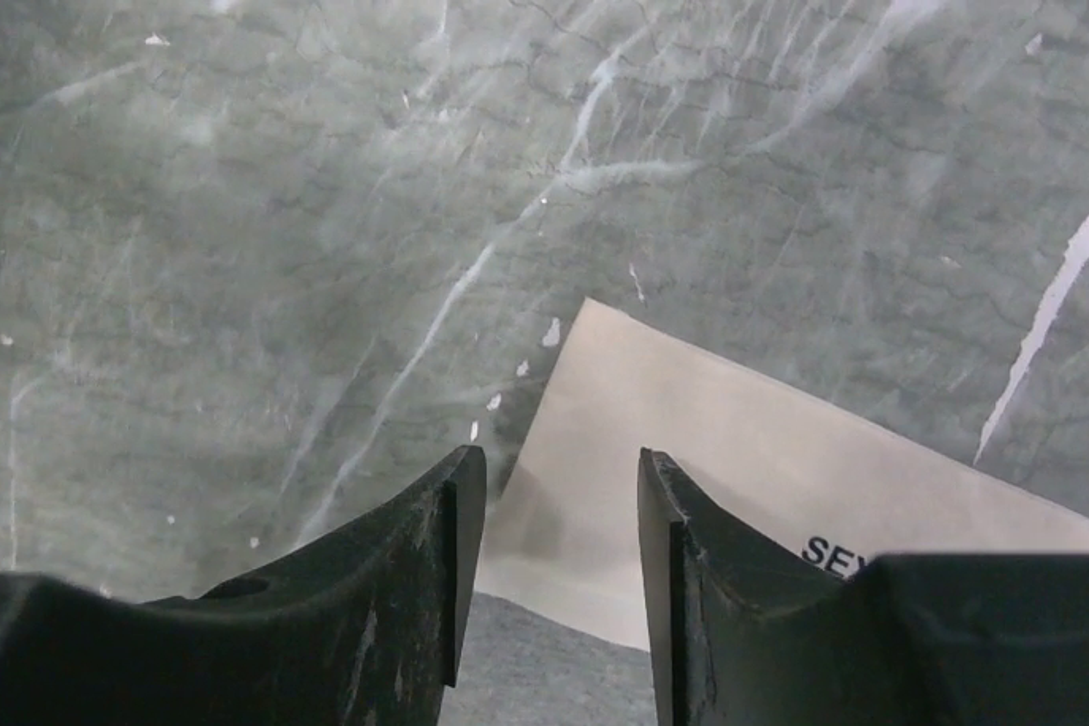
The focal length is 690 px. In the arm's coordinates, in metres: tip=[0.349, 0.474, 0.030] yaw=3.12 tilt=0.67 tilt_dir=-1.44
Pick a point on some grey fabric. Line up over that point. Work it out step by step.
Grey fabric: pixel (554, 696)
Spot straight below the gripper: (571, 443)
Error right in the picture ≈ -0.004 m
Error up in the picture ≈ -0.070 m
Picture right, in the arm's axes = (cos(yaw), sin(yaw)) = (cos(3.12), sin(3.12)) = (-1.000, 0.022)
Picture up, in the arm's axes = (-sin(yaw), cos(yaw)) = (-0.022, -1.000)
Move = error right * picture right + error up * picture up = -0.004 * (-1.000, 0.022) + (-0.070) * (-0.022, -1.000) = (0.006, 0.070) m
New position = tip + move = (0.349, 0.474) + (0.006, 0.070) = (0.355, 0.544) m
Length of the move = sqrt(0.006^2 + 0.070^2) = 0.070 m
Lined up to begin with (within 0.02 m)? 0.070 >= 0.02, so no
